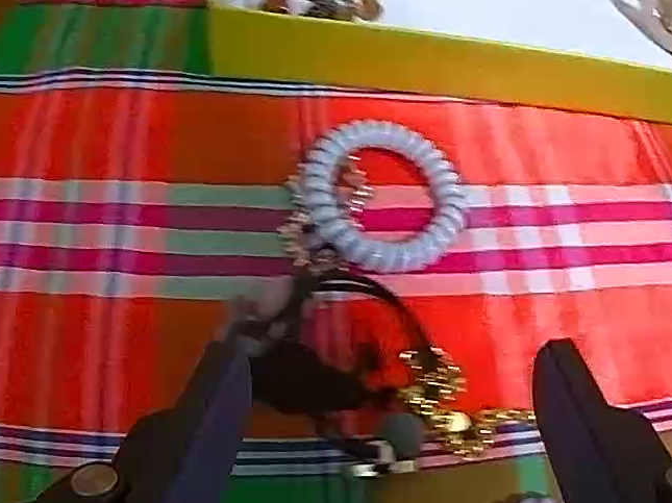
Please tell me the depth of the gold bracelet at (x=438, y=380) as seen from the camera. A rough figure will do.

I'd say 7 inches.

